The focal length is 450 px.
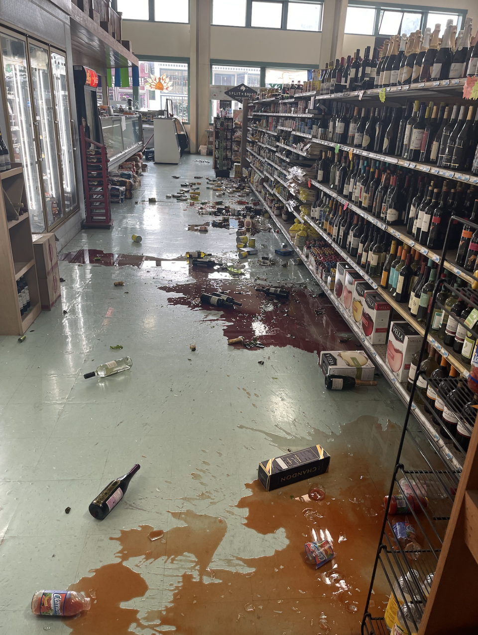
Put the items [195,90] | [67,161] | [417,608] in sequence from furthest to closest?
[195,90] → [67,161] → [417,608]

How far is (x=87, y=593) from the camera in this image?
2.02 metres

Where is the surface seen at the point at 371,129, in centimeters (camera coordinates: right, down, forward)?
(126, -179, 427)

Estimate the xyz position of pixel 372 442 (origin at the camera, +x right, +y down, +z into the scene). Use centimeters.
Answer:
(92, 86, 309)

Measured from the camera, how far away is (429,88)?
2869 millimetres

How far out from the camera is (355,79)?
5.01m

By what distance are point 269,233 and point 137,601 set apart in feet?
23.9

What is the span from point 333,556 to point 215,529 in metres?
0.62

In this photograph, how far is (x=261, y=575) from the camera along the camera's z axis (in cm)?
216

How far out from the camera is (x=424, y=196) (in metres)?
3.28

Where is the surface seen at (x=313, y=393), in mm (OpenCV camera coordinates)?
(604, 614, 3615)

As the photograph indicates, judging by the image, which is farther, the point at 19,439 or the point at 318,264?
the point at 318,264

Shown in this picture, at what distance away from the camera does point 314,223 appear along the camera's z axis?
19.4 feet

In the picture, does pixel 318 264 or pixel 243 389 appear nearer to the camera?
pixel 243 389

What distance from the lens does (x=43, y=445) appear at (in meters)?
2.90

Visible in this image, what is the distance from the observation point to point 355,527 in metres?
2.44

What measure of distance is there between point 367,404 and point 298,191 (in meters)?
4.01

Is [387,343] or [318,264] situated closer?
[387,343]

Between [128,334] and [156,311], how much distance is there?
0.61 metres

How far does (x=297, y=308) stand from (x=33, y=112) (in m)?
4.24

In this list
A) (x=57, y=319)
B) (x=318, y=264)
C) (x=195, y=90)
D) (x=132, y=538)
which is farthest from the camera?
(x=195, y=90)

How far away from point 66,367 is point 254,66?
2040 centimetres

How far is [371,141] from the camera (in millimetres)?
4301
